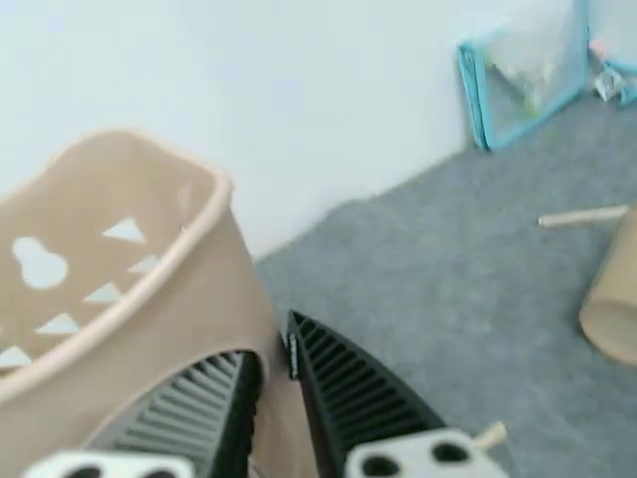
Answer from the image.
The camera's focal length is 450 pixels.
Seen from the camera, of the spot at (530,135) and the spot at (601,438) the further one is the spot at (530,135).
Of the two, the spot at (93,111) and the spot at (608,135), the one nearest the camera is the spot at (93,111).
The depth of the spot at (517,155) is 18.9 in.
Of the spot at (532,40) and the spot at (395,338), the camera is farther from the spot at (532,40).
Between the spot at (93,111) and the spot at (532,40), the distance is 18.6 in.
Measured in 3D, the distance from the spot at (395,338) to the spot at (530,135) is 12.7 in.
